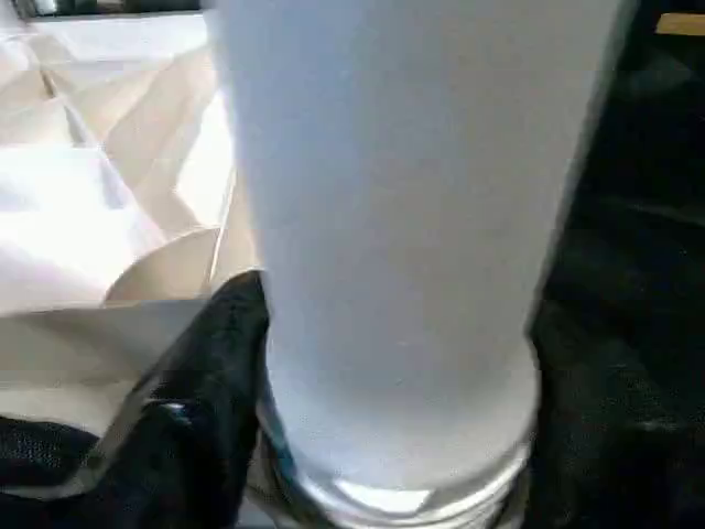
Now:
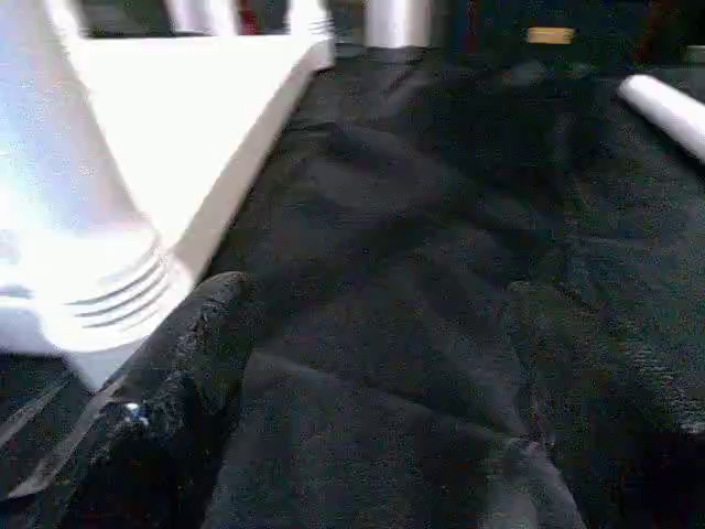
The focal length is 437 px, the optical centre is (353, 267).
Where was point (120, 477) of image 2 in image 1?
on the gripper
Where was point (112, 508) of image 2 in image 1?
on the gripper
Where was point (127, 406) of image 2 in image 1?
on the gripper
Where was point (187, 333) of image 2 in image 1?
on the gripper
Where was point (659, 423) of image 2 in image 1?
on the gripper
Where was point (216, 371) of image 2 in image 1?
on the gripper
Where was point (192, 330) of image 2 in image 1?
on the gripper
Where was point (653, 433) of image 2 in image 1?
on the gripper
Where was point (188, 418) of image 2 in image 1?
on the gripper
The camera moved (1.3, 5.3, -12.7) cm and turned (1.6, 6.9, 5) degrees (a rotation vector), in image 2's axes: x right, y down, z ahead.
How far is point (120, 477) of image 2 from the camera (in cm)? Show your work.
In image 1: it moves with the camera, so can't triangulate
Depth by eye ≈ 5.7 cm
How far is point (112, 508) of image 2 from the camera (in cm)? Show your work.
In image 1: it moves with the camera, so can't triangulate
Depth by eye ≈ 5.6 cm
